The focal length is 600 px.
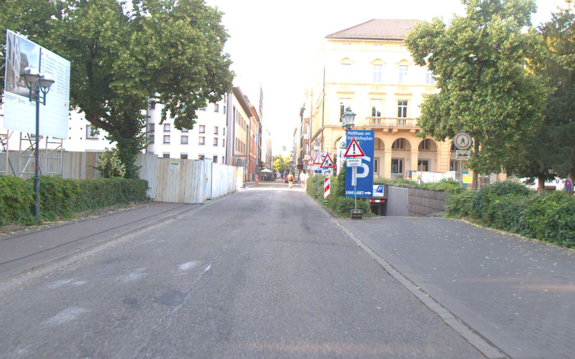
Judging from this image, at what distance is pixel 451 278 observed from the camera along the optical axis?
9.53m

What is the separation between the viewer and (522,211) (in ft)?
55.0

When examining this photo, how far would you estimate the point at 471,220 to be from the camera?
20.8m

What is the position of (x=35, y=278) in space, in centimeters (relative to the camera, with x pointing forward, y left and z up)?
(880, 372, -140)

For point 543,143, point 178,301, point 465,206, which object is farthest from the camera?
point 543,143

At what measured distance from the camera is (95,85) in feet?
85.9

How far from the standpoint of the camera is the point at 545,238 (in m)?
15.1

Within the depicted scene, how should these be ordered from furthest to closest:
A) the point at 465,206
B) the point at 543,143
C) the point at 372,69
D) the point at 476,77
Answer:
the point at 372,69, the point at 543,143, the point at 476,77, the point at 465,206

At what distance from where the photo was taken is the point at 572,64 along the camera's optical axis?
16891mm

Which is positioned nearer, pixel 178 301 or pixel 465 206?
pixel 178 301

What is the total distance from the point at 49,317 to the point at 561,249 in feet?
35.3

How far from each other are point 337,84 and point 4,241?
210 feet

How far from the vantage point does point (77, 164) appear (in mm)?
28183

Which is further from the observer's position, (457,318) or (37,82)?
(37,82)

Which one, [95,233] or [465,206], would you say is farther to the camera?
[465,206]

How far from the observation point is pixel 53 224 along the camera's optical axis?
50.9ft

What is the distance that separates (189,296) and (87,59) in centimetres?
1800

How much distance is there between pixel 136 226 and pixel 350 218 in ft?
29.6

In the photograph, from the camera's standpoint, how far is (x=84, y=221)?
55.1 ft

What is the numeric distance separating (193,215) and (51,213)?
762cm

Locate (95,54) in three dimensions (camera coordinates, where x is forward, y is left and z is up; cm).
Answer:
(2491, 805, 499)

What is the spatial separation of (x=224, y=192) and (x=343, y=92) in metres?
36.3

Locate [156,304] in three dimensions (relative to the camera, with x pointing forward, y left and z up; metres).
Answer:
(7.11, 1.56, -1.42)
